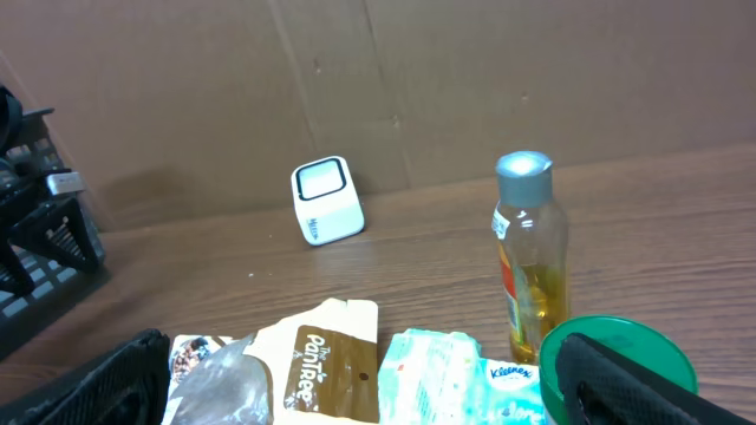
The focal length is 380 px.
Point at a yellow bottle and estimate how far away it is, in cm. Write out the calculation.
Pixel: (528, 224)
Edge pixels: (501, 261), (564, 251)
Apparent size = √((564 - 501)² + (261 - 251)²) = 64 px
Real size ≈ 3.7 cm
Depth = focal length × real size / apparent size = 380 × 3.7 / 64 = 22.0 cm
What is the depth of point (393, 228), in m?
0.54
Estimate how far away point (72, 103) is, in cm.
76.9
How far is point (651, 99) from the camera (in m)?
0.50
